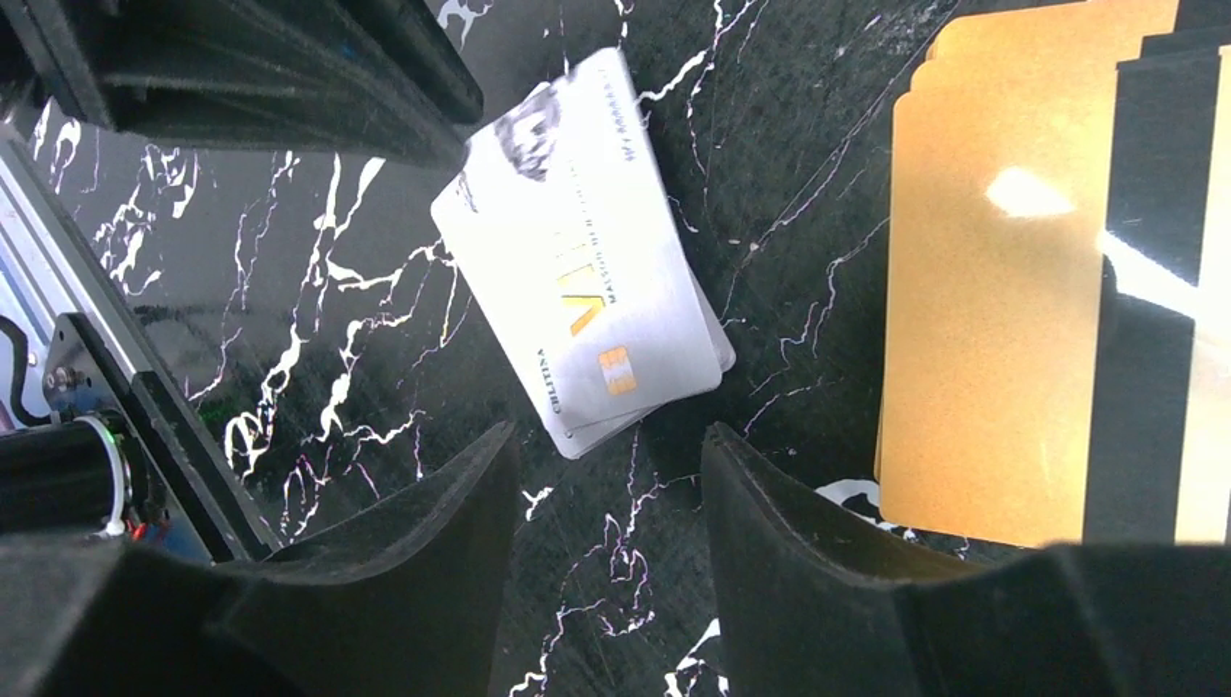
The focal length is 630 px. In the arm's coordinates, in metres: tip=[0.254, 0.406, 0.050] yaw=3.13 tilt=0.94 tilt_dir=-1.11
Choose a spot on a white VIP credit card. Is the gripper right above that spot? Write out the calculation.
White VIP credit card: at (553, 214)
Going straight down, the gripper lands at: (634, 426)
Offset right in the image ≈ -0.022 m
Offset up in the image ≈ 0.055 m
Image right, in the arm's axes = (cos(yaw), sin(yaw)) = (cos(3.13), sin(3.13)) = (-1.000, 0.012)
Image up, in the arm's axes = (-sin(yaw), cos(yaw)) = (-0.012, -1.000)
Move = offset right * image right + offset up * image up = -0.022 * (-1.000, 0.012) + 0.055 * (-0.012, -1.000) = (0.021, -0.055) m
Target = tip + move = (0.254, 0.406) + (0.021, -0.055) = (0.275, 0.351) m
Distance to move = sqrt(0.021^2 + (-0.055)^2) = 0.059 m
Lined up (within 0.02 m)? 0.059 >= 0.02, so no
